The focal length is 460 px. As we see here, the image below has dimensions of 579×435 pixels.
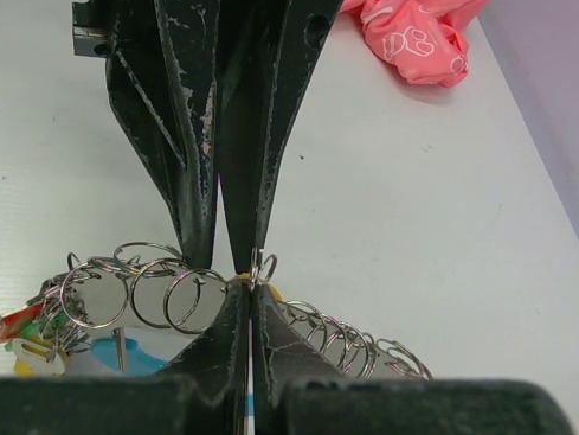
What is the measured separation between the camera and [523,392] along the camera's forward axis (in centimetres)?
3.4

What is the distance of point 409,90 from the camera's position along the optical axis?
0.58m

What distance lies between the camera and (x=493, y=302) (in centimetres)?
47.0

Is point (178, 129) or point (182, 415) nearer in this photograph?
point (182, 415)

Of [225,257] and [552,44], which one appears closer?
[225,257]

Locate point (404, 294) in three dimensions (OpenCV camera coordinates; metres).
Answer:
(0.100, 0.068, 0.409)

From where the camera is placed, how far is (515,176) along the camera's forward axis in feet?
2.03

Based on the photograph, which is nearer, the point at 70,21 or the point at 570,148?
the point at 70,21

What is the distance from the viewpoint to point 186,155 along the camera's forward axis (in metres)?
0.14

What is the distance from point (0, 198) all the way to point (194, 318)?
0.623 feet

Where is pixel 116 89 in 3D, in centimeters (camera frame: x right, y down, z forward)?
(-6.3, -4.7, 16.6)

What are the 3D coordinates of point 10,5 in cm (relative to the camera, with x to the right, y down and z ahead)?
(-20.7, -15.7, 33.4)

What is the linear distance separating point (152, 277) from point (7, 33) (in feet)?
0.92

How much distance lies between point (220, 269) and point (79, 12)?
0.20 meters

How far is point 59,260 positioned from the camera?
0.27m

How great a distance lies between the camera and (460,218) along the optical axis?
508mm

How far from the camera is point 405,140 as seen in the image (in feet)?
1.72

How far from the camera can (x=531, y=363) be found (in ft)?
1.50

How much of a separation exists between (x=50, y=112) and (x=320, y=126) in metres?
0.24

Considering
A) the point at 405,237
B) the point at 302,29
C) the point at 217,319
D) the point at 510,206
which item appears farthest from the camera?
the point at 510,206

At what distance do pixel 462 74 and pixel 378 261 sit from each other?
11.84 inches

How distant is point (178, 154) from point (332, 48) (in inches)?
16.97

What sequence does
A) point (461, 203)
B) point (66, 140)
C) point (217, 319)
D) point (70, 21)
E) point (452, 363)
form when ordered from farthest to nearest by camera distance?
point (461, 203), point (452, 363), point (70, 21), point (66, 140), point (217, 319)
